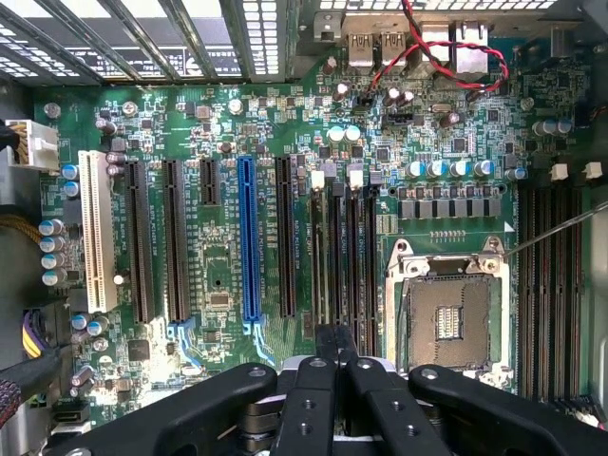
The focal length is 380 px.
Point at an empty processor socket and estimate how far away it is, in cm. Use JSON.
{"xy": [447, 318], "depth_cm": 22.4}
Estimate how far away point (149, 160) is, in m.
0.210
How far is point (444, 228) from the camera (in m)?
0.222
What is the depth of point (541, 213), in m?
0.221
